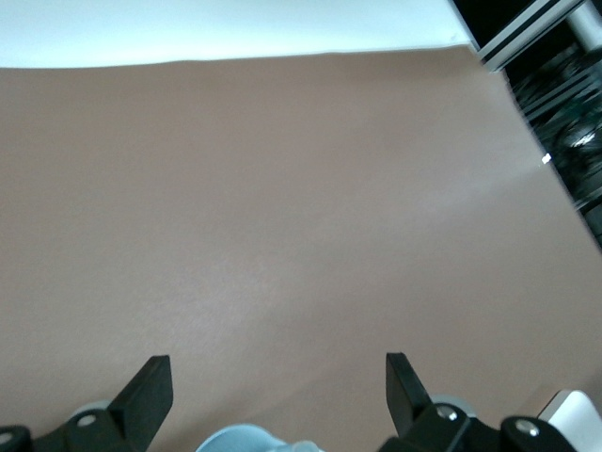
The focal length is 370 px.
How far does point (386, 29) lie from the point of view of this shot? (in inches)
20.9 inches
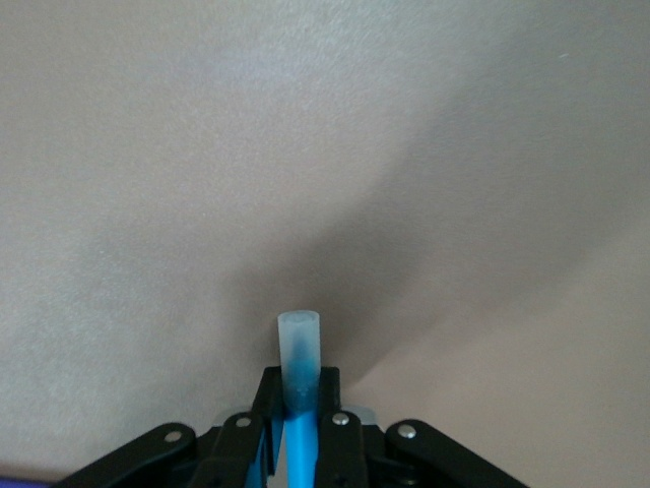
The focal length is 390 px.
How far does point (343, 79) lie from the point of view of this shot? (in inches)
5.7 inches
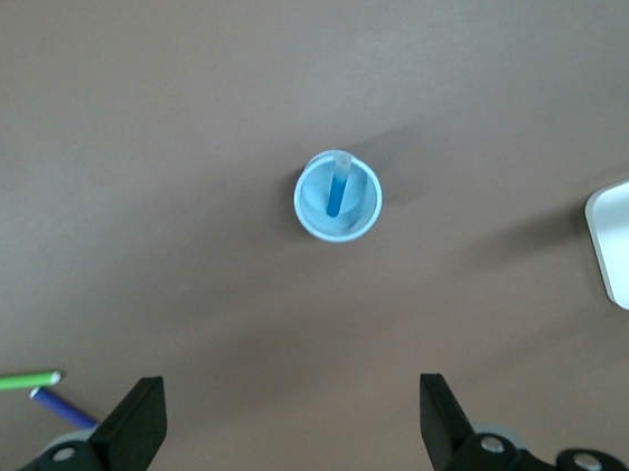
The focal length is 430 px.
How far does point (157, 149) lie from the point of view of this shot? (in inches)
20.9 inches
